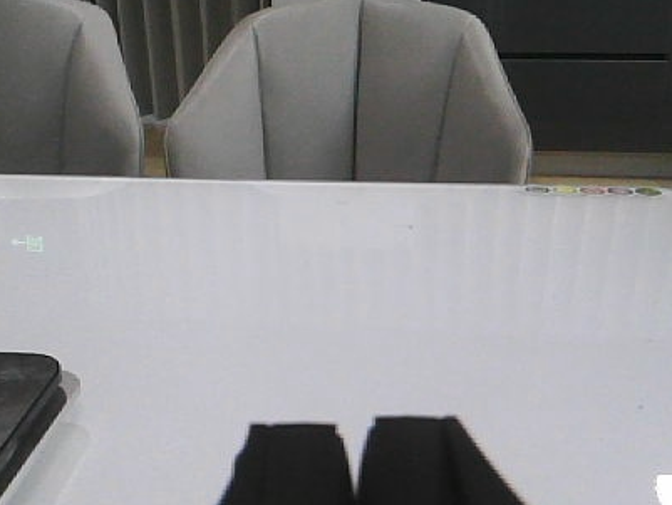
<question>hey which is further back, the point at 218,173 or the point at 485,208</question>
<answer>Farther: the point at 218,173</answer>
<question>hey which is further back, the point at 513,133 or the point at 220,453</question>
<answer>Farther: the point at 513,133</answer>
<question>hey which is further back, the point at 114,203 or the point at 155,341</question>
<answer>Farther: the point at 114,203</answer>
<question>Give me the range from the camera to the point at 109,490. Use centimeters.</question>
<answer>Around 40.8 cm.</answer>
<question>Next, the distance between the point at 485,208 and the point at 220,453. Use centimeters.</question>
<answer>The distance is about 44.0 cm.</answer>
